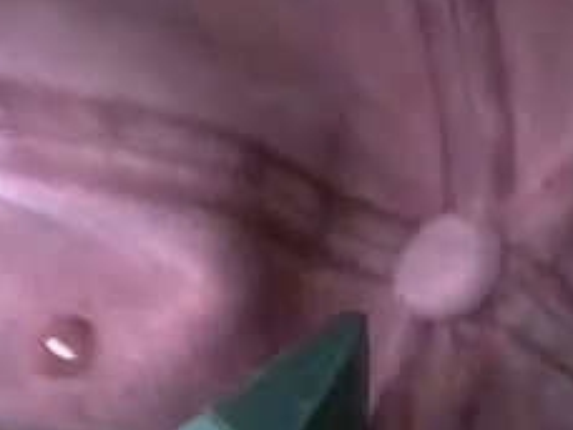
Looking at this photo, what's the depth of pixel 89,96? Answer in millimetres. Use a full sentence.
The estimated depth of pixel 89,96 from the camera is 117 millimetres.
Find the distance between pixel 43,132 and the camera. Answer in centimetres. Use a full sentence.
The distance between the lens and pixel 43,132 is 11.7 centimetres.
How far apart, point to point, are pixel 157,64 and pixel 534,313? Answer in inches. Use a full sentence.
In the real scene, pixel 157,64 and pixel 534,313 are separated by 2.5 inches, point to point.
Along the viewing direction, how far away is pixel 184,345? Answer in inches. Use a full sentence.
In camera coordinates, pixel 184,345 has a depth of 4.5 inches.
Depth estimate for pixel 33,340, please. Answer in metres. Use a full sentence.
Along the camera's viewing axis, pixel 33,340 is 0.118 metres out.
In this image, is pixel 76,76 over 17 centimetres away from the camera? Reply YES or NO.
NO
